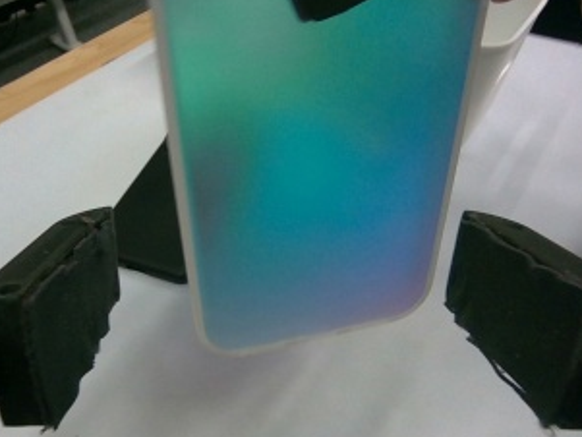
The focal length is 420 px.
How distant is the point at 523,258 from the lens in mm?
79

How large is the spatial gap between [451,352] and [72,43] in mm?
1856

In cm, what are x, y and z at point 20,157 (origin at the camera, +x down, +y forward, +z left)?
(-5.0, 32.3, 22.3)

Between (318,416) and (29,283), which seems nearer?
(29,283)

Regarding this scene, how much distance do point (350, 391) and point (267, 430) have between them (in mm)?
46

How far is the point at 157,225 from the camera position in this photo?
268 mm

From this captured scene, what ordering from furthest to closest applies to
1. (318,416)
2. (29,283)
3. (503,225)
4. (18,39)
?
(18,39) → (318,416) → (503,225) → (29,283)

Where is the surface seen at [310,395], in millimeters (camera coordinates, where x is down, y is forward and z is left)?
(89, 213, -9)

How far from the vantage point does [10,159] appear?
321 mm

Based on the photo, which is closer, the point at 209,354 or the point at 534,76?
the point at 209,354

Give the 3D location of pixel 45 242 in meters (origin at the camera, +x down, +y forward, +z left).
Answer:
(0.004, 0.070, 0.044)

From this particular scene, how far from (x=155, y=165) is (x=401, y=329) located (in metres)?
0.20

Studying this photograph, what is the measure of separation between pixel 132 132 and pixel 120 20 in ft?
5.99

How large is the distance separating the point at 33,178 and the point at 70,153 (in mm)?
36

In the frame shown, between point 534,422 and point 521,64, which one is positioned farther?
point 521,64

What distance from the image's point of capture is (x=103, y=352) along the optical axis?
0.22m

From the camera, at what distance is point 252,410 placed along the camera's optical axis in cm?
20.7

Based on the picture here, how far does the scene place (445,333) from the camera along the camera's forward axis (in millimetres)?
238

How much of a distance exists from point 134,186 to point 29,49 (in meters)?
1.82

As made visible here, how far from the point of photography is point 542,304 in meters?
0.07

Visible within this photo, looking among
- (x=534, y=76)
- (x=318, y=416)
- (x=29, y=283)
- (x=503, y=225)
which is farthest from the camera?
(x=534, y=76)

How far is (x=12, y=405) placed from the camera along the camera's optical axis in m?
0.06

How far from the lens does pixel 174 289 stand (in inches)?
9.82
